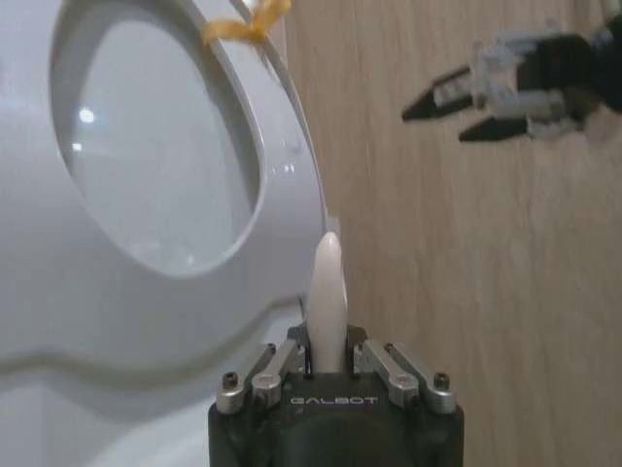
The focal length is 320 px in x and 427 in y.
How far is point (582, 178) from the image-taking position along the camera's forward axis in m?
0.435

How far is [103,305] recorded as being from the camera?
260 mm

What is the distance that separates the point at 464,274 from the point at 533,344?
12.8 cm

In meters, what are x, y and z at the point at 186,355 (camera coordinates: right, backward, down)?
(-0.127, -0.317, 0.091)

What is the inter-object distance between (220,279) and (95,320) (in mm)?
109

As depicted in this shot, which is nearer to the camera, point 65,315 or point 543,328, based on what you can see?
point 65,315

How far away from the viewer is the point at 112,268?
0.261 meters

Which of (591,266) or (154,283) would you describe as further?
(591,266)

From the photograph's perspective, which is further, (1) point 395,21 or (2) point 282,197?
(1) point 395,21

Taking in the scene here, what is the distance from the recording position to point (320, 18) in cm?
85.8

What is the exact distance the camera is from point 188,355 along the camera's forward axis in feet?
1.045

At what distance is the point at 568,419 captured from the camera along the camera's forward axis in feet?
1.424

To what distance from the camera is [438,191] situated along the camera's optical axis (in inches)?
23.30

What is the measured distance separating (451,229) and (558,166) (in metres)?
0.172

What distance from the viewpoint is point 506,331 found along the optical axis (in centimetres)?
49.6

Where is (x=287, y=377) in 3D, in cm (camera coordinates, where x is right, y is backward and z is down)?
(-1.1, -14.0, 4.7)

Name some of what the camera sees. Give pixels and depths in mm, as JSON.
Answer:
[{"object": "toilet brush", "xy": [327, 296], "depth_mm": 178}]

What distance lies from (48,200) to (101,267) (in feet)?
0.168
